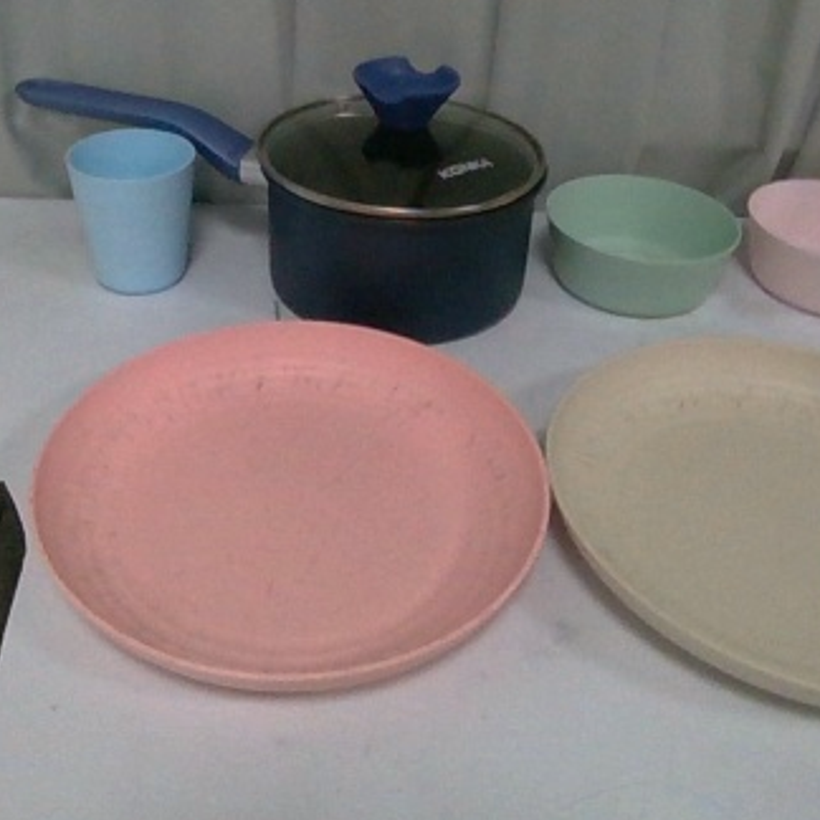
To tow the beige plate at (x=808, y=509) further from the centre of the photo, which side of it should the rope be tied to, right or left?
right

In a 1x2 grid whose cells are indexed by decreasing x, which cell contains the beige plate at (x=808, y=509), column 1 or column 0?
column 0

